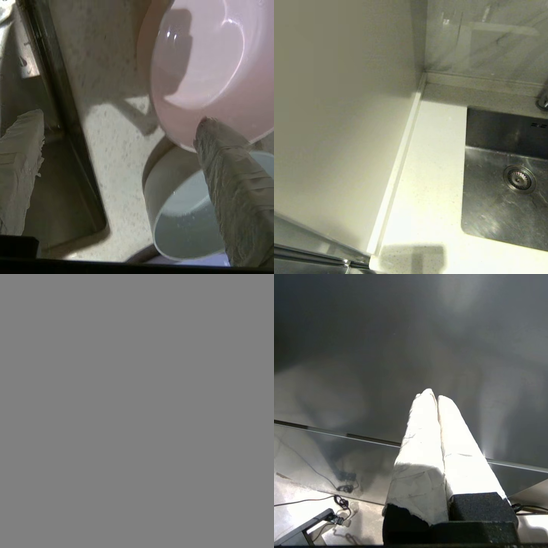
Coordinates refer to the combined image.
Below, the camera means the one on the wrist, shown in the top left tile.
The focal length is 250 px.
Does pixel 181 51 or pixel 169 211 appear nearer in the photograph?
pixel 181 51

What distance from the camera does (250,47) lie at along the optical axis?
0.640ft

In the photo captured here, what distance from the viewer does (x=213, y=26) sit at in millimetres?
182

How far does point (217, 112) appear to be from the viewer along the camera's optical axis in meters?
0.202

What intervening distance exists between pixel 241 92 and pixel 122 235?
178 mm

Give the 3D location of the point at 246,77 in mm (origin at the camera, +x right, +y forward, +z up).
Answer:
(81, 201, 45)

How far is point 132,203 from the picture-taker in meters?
0.244

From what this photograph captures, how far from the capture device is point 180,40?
0.180 metres

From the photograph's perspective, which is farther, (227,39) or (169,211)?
(169,211)

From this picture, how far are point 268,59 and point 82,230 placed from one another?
227mm

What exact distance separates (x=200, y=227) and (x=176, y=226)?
0.029 m

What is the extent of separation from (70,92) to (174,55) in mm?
79

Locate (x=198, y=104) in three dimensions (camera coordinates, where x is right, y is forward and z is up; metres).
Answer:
(0.047, 0.202, 0.025)

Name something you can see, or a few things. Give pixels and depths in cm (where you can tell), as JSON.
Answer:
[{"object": "plate", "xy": [187, 261]}, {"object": "blue-white bowl", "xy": [180, 213]}, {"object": "pink bowl", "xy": [218, 64], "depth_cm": 19.5}]

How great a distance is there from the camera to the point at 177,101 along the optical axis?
0.198 metres

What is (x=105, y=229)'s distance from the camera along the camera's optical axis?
0.835 feet

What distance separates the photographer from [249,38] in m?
0.193
